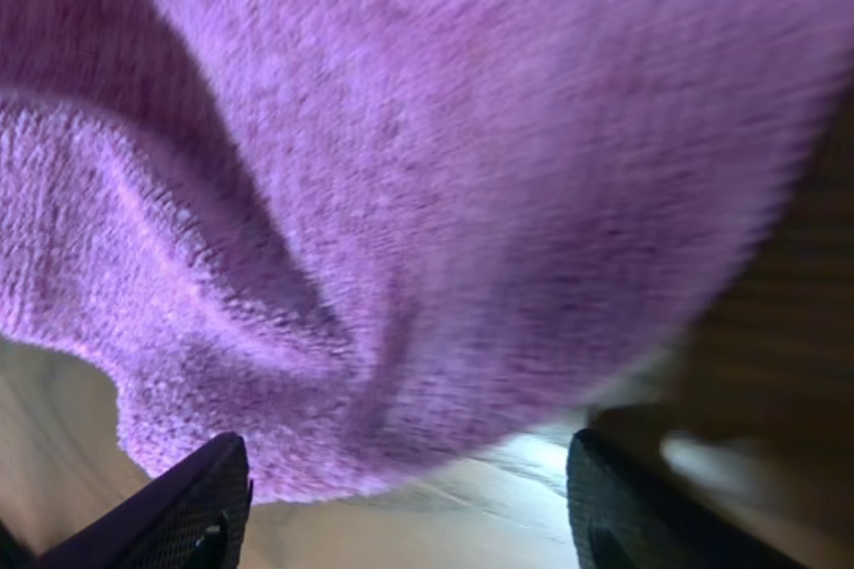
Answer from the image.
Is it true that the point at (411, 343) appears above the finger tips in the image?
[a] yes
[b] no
a
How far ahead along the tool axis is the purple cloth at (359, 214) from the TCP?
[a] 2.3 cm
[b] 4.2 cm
b
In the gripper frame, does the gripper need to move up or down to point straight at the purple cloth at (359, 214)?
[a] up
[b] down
a
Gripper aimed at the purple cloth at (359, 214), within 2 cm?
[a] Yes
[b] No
b
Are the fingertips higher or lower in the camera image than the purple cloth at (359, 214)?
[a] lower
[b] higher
a
